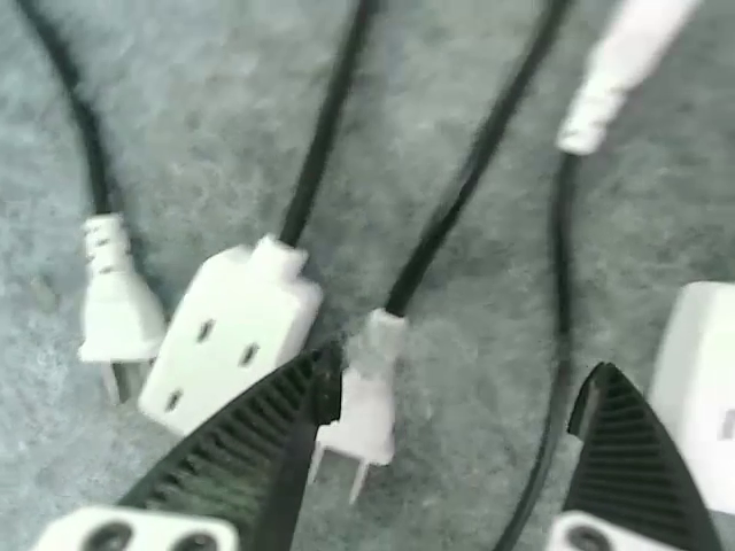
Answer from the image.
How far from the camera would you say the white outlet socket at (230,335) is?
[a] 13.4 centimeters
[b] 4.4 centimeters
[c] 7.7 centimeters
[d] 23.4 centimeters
a
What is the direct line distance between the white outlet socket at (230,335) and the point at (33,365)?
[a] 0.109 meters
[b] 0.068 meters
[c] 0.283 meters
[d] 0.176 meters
b
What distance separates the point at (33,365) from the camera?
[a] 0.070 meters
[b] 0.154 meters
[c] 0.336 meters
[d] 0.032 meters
b
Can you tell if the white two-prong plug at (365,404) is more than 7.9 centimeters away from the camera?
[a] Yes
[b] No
a
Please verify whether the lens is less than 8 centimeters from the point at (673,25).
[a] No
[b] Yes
a
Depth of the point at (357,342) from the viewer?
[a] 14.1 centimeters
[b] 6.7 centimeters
a
